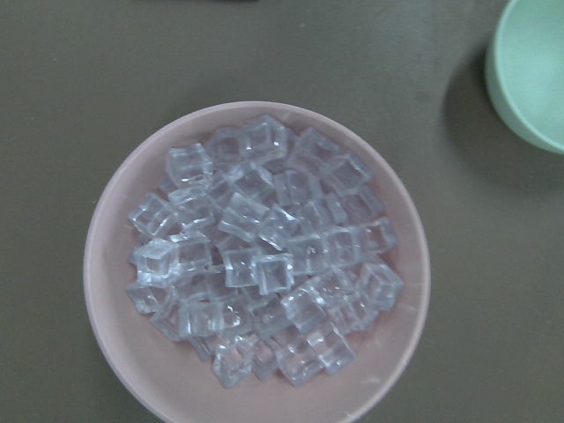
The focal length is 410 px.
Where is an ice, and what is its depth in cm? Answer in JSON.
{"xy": [241, 218], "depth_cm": 26.5}
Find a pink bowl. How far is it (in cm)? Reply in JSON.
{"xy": [165, 374], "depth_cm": 26.0}
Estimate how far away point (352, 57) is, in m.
0.331
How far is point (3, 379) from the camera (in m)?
0.333
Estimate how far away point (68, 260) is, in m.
0.335
